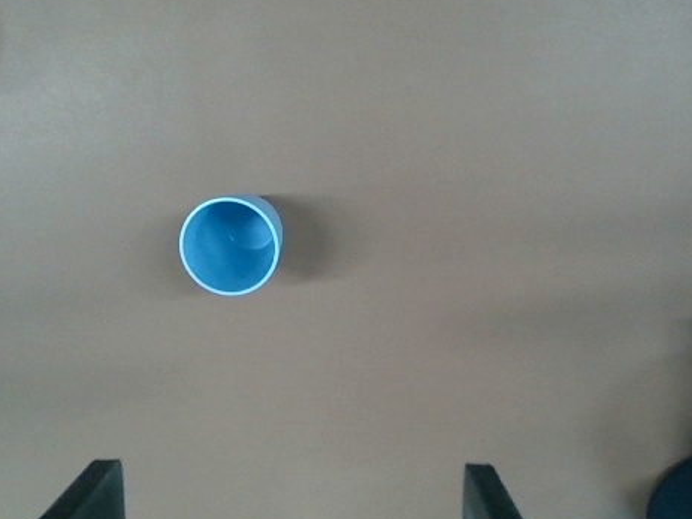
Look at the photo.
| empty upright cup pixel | (229, 246) |
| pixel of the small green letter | no small green letter visible |
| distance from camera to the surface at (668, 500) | 58.5 cm |
